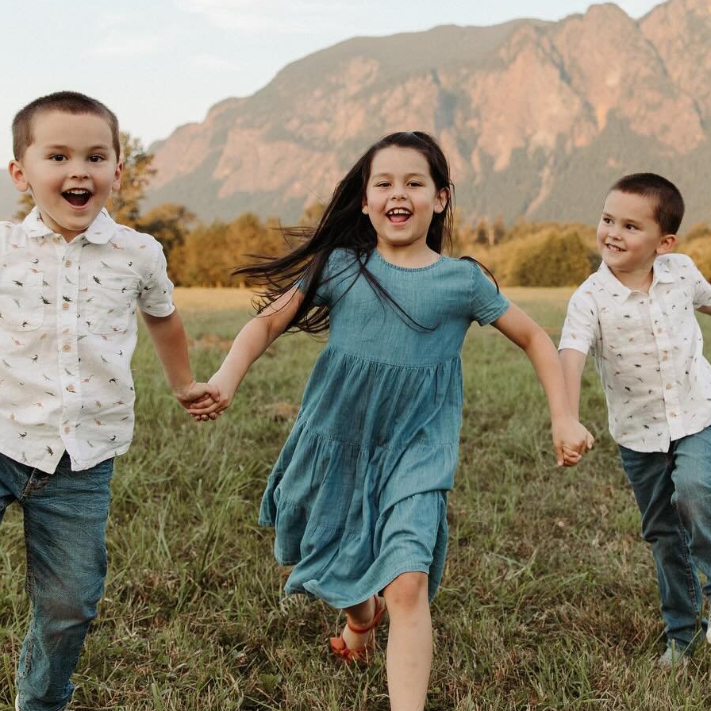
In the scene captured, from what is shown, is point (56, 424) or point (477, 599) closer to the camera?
point (56, 424)

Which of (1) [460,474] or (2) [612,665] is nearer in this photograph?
(2) [612,665]

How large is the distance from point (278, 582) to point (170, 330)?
141cm

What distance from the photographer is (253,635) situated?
11.3ft

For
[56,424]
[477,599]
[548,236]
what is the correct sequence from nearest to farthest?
[56,424] < [477,599] < [548,236]

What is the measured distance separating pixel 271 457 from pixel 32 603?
2.60m

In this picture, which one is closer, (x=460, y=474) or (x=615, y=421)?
(x=615, y=421)

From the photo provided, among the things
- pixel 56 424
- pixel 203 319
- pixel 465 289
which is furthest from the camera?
pixel 203 319

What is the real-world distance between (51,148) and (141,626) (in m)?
1.88

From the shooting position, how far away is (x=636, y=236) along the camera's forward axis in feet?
11.1

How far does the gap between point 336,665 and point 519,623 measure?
81cm

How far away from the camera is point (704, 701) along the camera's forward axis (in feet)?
9.72

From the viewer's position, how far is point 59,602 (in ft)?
8.61

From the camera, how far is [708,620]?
349cm

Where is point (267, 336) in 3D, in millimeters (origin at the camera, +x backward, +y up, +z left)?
(-3084, 65, 300)

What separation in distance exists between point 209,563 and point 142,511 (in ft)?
2.10

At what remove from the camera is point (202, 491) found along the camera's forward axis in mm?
4718

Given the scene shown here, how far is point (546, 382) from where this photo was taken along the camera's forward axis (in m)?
3.01

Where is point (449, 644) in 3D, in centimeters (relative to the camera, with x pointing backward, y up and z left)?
(-345, -109, -36)

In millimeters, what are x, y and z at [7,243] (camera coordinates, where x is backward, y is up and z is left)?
(-2604, 323, 996)

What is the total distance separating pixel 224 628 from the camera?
3.48 metres

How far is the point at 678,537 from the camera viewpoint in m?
3.56

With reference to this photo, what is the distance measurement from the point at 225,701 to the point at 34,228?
1.58 m
